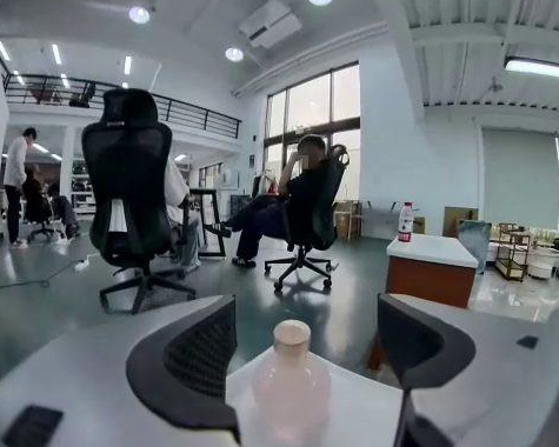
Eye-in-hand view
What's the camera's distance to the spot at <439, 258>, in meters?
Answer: It's roughly 0.57 meters from the lens.
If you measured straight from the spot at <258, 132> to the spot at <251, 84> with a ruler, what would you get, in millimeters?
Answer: Roughly 1806 millimeters in a straight line.
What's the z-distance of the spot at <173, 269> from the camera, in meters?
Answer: Estimated at 1.41 meters.
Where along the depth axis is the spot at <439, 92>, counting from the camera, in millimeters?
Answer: 1794 millimeters, roughly.
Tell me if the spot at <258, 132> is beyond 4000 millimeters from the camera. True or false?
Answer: True.
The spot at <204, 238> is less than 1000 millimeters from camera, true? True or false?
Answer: False.
